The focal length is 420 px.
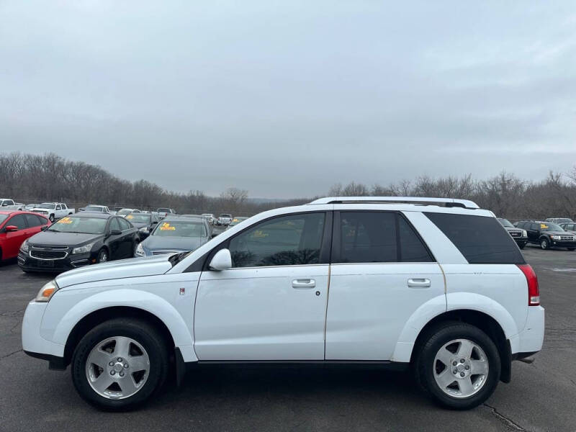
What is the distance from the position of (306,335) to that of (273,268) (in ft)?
2.14

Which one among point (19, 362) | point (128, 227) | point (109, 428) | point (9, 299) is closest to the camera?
point (109, 428)

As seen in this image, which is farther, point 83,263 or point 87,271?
point 83,263

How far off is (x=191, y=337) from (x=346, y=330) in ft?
4.45

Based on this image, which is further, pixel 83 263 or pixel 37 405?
pixel 83 263

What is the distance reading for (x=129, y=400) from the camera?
143 inches

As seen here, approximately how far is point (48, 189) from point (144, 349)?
88038mm

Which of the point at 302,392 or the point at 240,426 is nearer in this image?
the point at 240,426

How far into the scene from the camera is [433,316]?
376cm

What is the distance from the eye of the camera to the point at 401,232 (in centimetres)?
402

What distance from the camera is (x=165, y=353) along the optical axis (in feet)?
12.1

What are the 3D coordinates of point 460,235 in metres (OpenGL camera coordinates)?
(1.65, -0.18, -4.05)

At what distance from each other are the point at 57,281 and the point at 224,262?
1.58m

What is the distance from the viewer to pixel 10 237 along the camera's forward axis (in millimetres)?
11484

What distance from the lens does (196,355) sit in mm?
3682

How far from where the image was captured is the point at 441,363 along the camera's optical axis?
384cm

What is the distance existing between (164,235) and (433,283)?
331 inches

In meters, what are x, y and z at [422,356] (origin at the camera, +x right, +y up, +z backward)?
(1.20, -1.25, -3.78)

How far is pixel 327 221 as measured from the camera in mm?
4035

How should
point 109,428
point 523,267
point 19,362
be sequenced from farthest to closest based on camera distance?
point 19,362
point 523,267
point 109,428

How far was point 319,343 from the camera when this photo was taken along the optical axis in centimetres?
371

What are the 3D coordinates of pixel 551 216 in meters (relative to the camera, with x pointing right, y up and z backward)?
(32.30, -0.04, -51.81)

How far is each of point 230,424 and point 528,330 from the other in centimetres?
280
